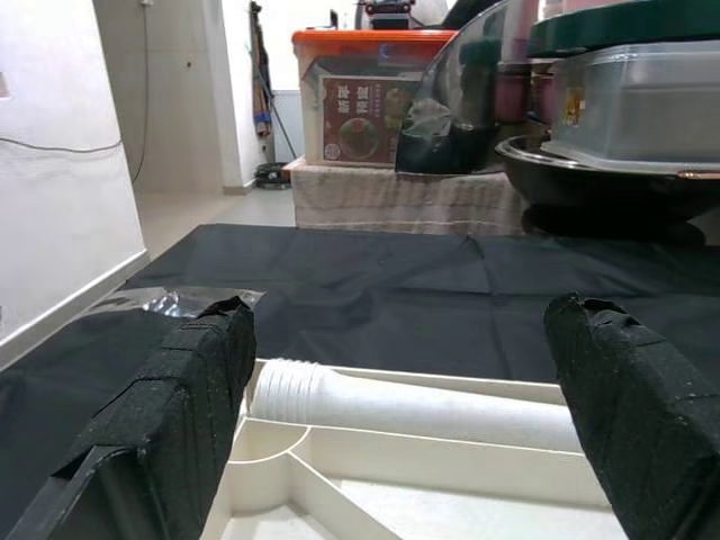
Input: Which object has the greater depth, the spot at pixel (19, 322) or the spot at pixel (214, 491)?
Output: spot at pixel (19, 322)
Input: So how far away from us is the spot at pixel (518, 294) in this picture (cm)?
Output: 42.1
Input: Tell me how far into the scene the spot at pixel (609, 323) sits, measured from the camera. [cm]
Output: 8.6
